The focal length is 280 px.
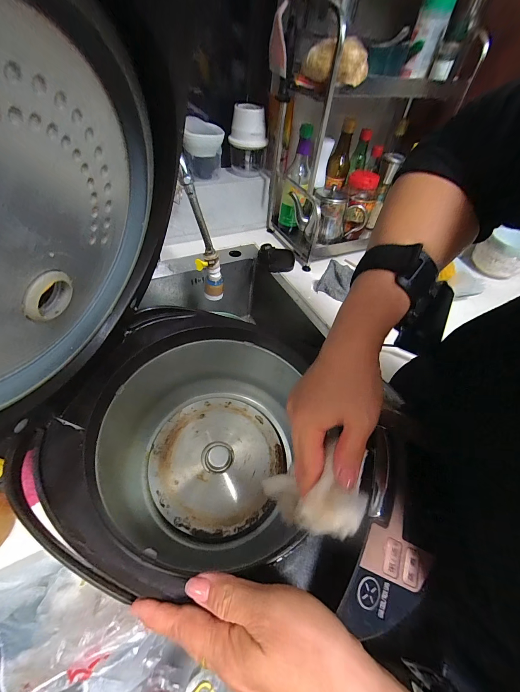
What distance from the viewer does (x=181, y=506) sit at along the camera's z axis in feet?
1.085

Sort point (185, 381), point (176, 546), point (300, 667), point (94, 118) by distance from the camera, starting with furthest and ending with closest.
1. point (185, 381)
2. point (176, 546)
3. point (94, 118)
4. point (300, 667)

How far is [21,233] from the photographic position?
6.11 inches

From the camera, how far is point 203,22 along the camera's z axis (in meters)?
0.730

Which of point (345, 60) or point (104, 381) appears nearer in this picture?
point (104, 381)

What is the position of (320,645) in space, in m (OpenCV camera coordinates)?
(0.031, 0.155, 0.145)

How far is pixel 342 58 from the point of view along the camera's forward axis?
50.9cm

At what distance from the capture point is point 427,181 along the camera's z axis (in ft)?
0.741

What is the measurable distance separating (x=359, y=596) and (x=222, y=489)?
0.195 metres

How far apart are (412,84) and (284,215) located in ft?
1.282

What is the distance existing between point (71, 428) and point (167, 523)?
16.2 cm

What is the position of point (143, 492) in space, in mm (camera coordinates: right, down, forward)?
(-143, 180, 342)

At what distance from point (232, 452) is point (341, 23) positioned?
0.753 metres

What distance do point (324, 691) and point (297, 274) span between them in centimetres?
70.8

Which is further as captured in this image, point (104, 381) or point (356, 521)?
point (104, 381)

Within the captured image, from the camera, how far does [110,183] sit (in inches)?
7.91

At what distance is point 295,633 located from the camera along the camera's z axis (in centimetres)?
14.8

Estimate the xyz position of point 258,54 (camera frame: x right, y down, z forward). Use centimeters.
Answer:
(-0.4, -72.0, 69.1)

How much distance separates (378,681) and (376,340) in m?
0.195

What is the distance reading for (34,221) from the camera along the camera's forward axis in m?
0.160

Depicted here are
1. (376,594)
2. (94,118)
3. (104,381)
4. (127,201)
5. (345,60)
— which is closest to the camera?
(94,118)

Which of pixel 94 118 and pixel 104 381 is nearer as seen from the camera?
pixel 94 118

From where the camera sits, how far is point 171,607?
0.181 metres
